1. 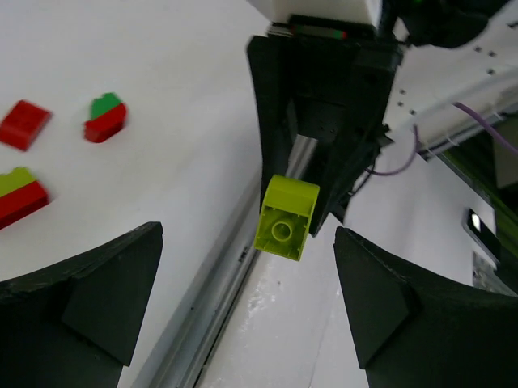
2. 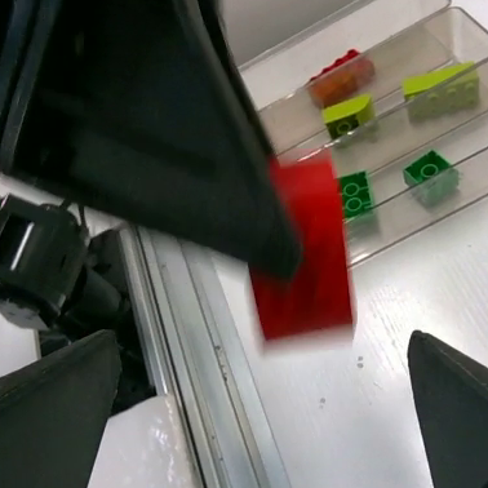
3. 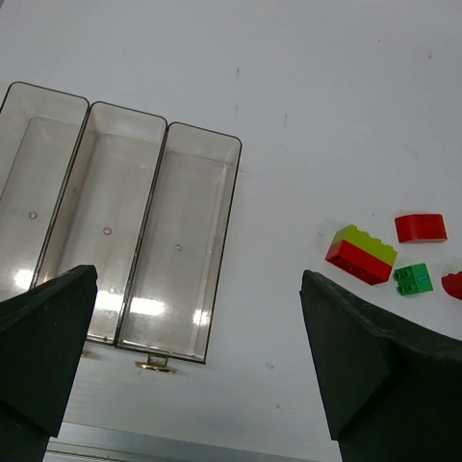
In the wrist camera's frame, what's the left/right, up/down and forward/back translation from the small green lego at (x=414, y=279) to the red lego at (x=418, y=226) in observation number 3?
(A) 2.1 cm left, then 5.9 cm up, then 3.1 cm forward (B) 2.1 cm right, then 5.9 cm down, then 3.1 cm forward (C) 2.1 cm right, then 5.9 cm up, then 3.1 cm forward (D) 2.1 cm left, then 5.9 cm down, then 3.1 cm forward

C

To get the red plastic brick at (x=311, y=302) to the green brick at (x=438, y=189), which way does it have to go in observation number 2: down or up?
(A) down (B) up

B

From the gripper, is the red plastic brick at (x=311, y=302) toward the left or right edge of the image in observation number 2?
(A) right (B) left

A

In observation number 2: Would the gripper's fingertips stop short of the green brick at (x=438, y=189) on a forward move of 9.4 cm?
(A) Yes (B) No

A

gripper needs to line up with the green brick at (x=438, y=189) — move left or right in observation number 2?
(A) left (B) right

B

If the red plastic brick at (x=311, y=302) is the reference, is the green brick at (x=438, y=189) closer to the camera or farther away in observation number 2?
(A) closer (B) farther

B

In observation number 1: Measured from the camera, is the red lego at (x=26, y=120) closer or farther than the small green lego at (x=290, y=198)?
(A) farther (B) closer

A

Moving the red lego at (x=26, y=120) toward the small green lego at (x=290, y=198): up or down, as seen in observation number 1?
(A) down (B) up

A

